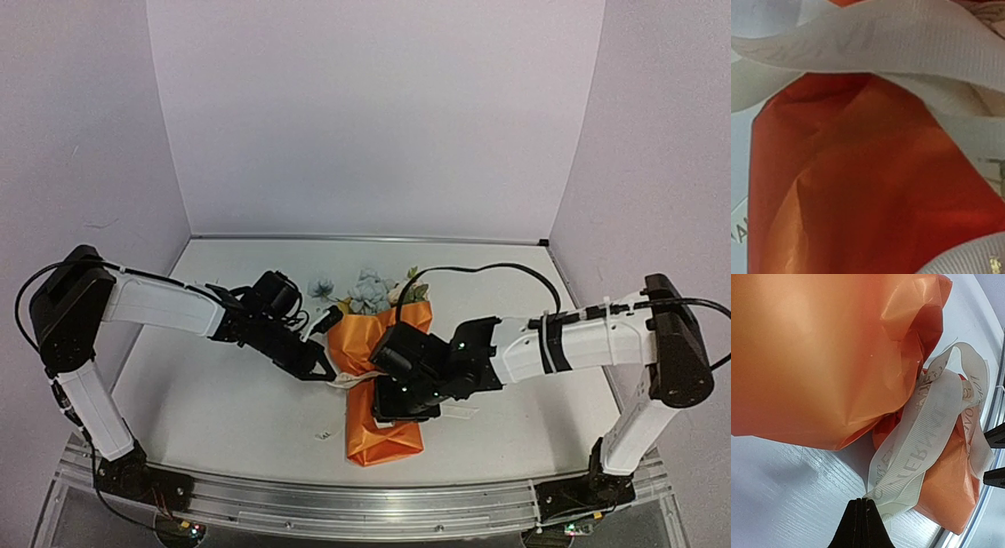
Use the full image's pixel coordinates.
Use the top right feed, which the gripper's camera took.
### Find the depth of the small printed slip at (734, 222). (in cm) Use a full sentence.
The distance between the lens and the small printed slip at (734, 222) is 20 cm.

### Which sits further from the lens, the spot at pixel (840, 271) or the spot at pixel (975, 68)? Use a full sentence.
Comparing how far the spot at pixel (975, 68) and the spot at pixel (840, 271) are from the camera, the farther is the spot at pixel (840, 271).

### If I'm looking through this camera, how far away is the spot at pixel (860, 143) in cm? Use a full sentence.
Measured from the camera, the spot at pixel (860, 143) is 9 cm away.

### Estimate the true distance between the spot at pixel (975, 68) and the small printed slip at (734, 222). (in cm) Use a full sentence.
A straight line from the spot at pixel (975, 68) to the small printed slip at (734, 222) would be 16 cm long.

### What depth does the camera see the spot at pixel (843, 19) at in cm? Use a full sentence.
The depth of the spot at pixel (843, 19) is 9 cm.

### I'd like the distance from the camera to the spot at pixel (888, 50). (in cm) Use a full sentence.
The picture puts the spot at pixel (888, 50) at a depth of 8 cm.

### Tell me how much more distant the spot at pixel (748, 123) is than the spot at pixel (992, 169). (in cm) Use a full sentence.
Along the depth axis, the spot at pixel (748, 123) lies beyond the spot at pixel (992, 169) by 12 cm.

